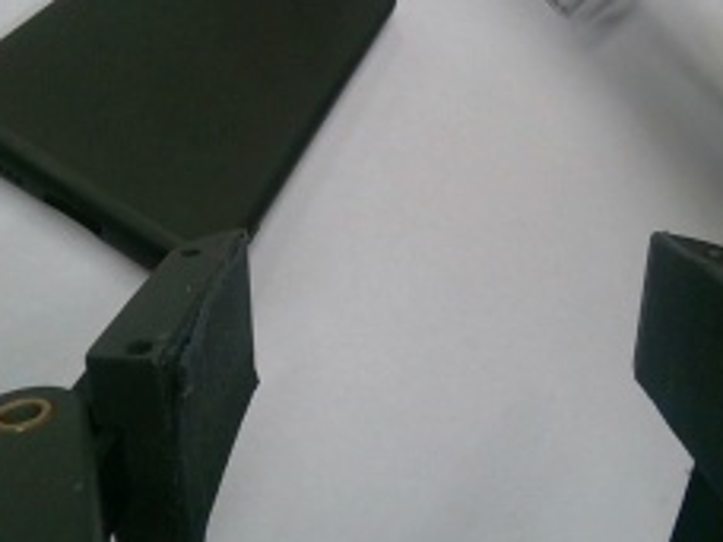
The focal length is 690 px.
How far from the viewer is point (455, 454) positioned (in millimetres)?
192

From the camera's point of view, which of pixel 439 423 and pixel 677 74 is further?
pixel 677 74

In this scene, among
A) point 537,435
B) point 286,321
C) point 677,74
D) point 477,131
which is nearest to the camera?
point 286,321

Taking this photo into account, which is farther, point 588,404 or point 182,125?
point 588,404

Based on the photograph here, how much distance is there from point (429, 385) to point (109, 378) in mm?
137

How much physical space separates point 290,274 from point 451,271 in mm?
59

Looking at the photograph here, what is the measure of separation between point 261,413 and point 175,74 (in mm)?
96

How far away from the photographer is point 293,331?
0.18m

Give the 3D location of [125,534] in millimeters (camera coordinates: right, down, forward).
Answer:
(-26, 29, 76)

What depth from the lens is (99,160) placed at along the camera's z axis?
0.552 ft

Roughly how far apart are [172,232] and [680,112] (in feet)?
1.00

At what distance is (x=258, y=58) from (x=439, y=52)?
9.7cm

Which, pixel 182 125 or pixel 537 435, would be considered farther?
pixel 537 435

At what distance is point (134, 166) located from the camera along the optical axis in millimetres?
172

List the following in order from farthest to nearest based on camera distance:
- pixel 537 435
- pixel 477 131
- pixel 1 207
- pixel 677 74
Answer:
pixel 677 74 → pixel 477 131 → pixel 537 435 → pixel 1 207

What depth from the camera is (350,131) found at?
0.23m

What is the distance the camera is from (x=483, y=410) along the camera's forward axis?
0.20 metres

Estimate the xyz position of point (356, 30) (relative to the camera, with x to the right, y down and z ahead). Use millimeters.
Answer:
(-2, -85, 242)

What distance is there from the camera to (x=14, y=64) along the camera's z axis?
168 mm

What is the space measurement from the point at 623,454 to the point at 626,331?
5.2 centimetres

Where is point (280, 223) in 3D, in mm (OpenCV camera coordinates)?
(-23, -14, 198)

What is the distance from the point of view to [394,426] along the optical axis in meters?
0.19

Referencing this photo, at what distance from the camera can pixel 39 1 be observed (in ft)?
0.63
